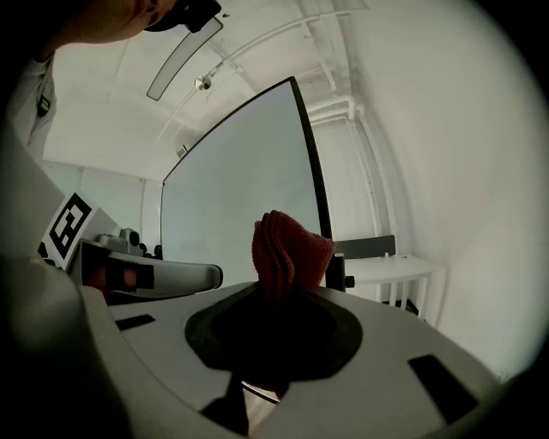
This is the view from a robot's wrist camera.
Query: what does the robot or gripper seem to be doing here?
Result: it looks like it's handling a piece of fabric above a table.
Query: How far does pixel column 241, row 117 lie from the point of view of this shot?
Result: 41.8 cm
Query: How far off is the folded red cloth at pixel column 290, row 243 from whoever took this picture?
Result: 10.5 cm
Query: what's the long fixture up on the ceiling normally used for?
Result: it's normally used to light up the room.
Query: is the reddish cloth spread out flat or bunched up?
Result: it's folded and bunched up, not spread out flat.
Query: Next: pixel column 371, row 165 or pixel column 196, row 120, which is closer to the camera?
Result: pixel column 371, row 165
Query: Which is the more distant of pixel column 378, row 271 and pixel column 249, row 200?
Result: pixel column 378, row 271
